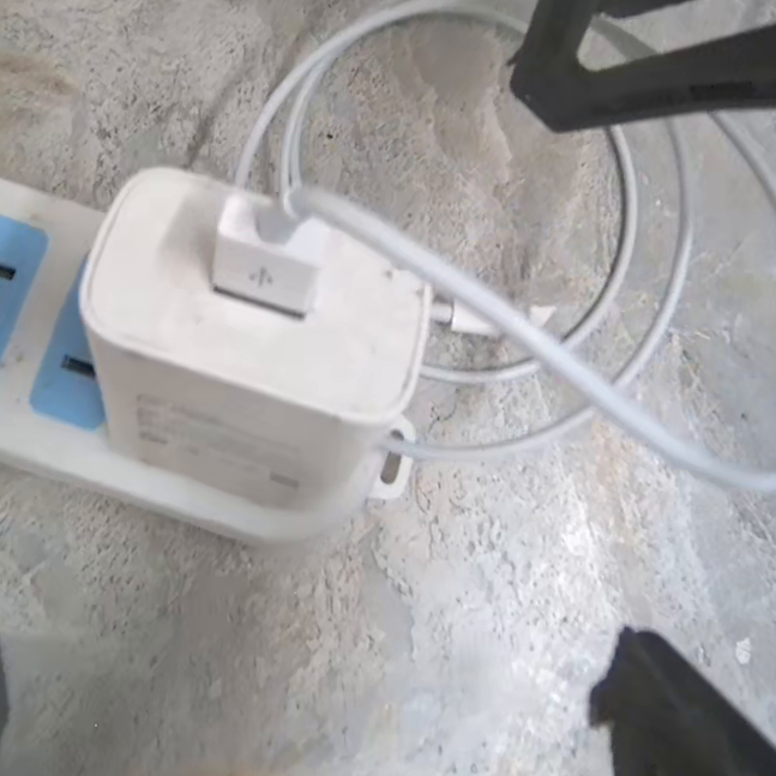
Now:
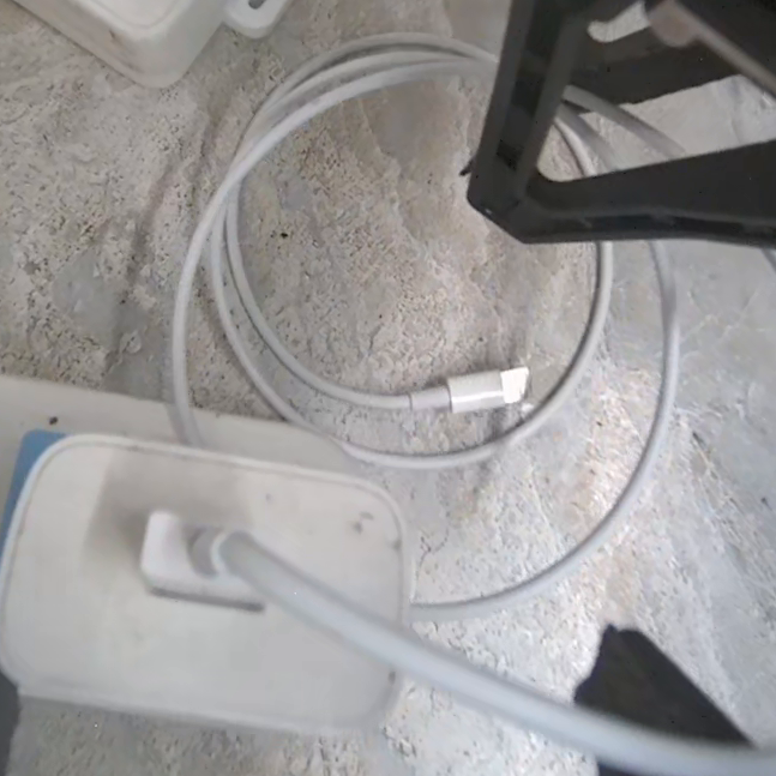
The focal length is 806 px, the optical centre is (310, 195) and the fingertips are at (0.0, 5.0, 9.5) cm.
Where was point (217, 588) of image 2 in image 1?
[268, 294]
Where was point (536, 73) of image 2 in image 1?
out of view
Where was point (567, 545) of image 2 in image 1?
[565, 414]
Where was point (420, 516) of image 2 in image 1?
[433, 395]
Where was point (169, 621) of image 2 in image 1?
[225, 314]
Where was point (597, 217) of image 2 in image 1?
[624, 95]
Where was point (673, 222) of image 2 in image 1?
[691, 93]
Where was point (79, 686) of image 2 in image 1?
[147, 345]
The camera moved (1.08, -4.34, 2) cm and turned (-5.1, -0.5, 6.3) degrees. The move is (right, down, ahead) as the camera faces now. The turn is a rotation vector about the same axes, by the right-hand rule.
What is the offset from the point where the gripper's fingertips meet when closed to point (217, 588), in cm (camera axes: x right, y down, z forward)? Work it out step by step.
In image 1: (268, 294)
Lens distortion: small
Without the rotation = (268, 294) rotated by (5.1, 0.5, -6.3) degrees = (282, 225)
Disparity in y = 225 - 588 = -363 px
Pixels from centre = 225 - 195 = 30 px
Depth = (focal length * move down - pixels from centre * move ahead) / disparity = (806 * (-4.34) - 30 * 2) / (-363) = (-3498.04 - 60) / (-363) = -3558.04 / (-363) = 9.8 cm
Right of the camera: about -1.1 cm
Down from the camera: about 4.5 cm
From the fingertips = (right, down, depth) - fingertips = (-1.1, 4.5, 9.8) - (0.0, 5.0, 9.5) = (-1.1, -0.5, 0.3) cm
Between the fingers? maybe
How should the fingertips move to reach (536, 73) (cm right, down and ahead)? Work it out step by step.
In image 1: out of view, so can't triangulate
Estimated depth: about 11.7 cm
Right of the camera = (x - centre x) * depth / focal length = (536 - 310) * 11.7 / 806 = 3.3 cm
Down from the camera = (y - centre y) * depth / focal length = (73 - 195) * 11.7 / 806 = -1.8 cm
From the fingertips = (right, down, depth) - fingertips = (3.3, -1.8, 11.7) - (0.0, 5.0, 9.5) = (3.3, -6.8, 2.2) cm
Between the fingers? no
